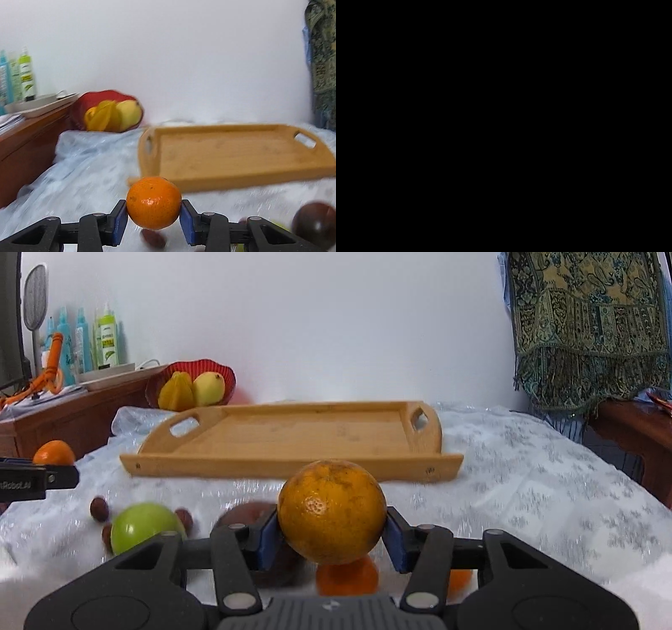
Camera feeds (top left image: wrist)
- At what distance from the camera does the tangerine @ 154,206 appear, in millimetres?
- The distance between the lens and the tangerine @ 154,206 is 126 millimetres.
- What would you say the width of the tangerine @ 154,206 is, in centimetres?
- The tangerine @ 154,206 is roughly 3.5 centimetres across.
